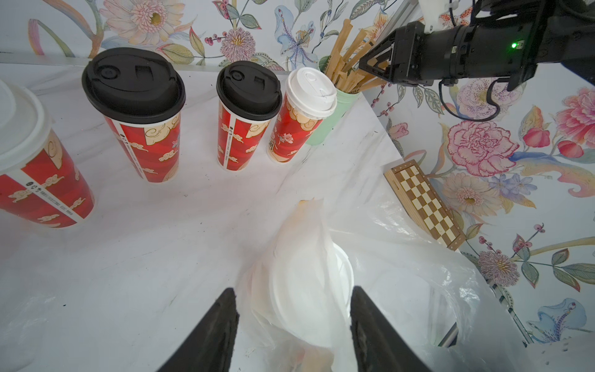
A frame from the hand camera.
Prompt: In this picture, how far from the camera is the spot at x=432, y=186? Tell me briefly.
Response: The camera sees the spot at x=432, y=186 at a depth of 0.602 m.

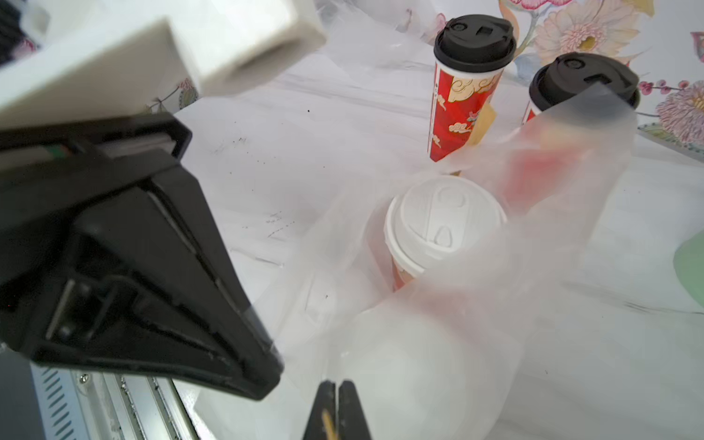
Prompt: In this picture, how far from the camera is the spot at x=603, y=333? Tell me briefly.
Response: The camera sees the spot at x=603, y=333 at a depth of 0.357 m.

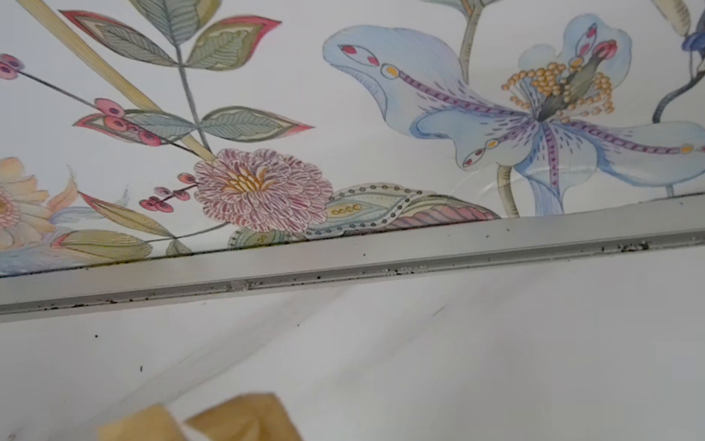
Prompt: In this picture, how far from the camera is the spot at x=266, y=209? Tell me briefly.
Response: The camera sees the spot at x=266, y=209 at a depth of 0.342 m.

